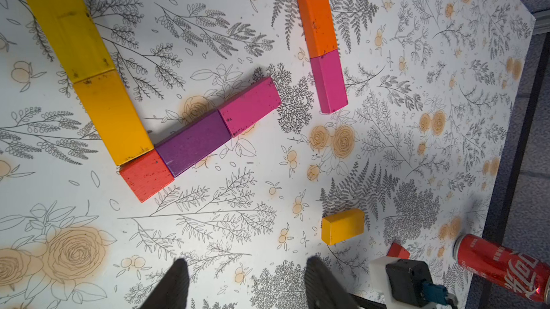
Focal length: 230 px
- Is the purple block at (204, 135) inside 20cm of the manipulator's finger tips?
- Yes.
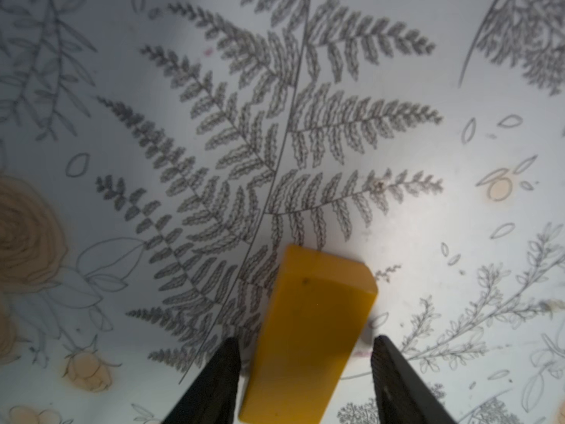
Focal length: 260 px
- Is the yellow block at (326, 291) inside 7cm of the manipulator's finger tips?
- Yes.
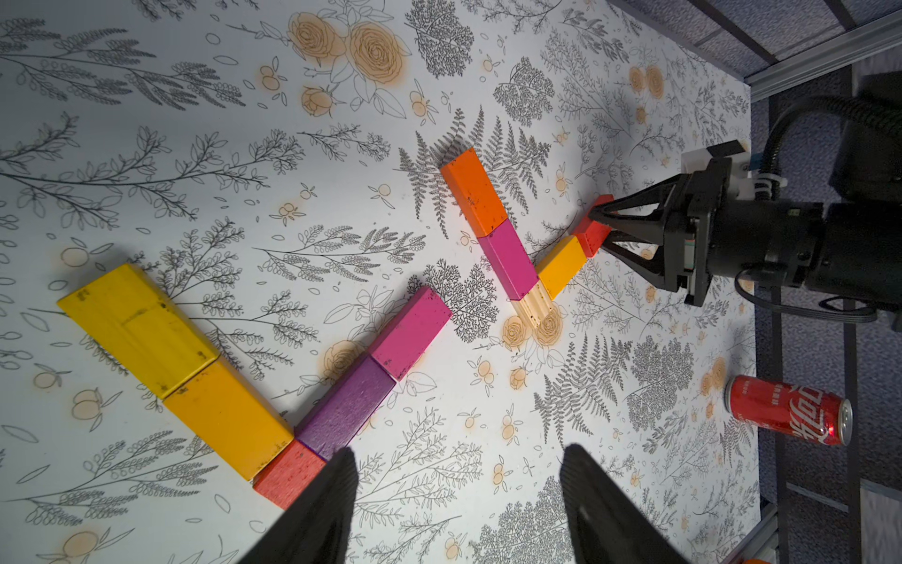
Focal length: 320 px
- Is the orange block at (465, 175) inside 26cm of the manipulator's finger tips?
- Yes.
